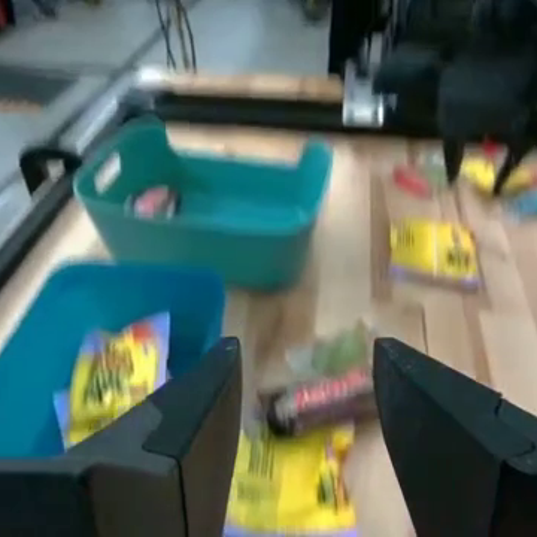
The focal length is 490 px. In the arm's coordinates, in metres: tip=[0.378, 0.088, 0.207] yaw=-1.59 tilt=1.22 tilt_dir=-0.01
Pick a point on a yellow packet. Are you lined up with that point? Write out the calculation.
Yellow packet: at (431, 243)
Spot straight below the gripper: below the image
Gap right in the image ≈ 0.138 m
Gap up in the image ≈ 0.288 m
Image right, in the arm's axes = (cos(yaw), sin(yaw)) = (cos(-1.59), sin(-1.59)) = (-0.019, -1.000)
Image up, in the arm's axes = (-sin(yaw), cos(yaw)) = (1.000, -0.019)
Move = gap right × image right + gap up × image up = 0.138 × (-0.019, -1.000) + 0.288 × (1.000, -0.019) = (0.285, -0.143) m
Target = tip + move = (0.378, 0.088) + (0.285, -0.143) = (0.663, -0.055) m
Length of the move = √(0.285² + (-0.143)²) = 0.319 m
Lined up (within 0.02 m)? 0.319 ≥ 0.02, so no
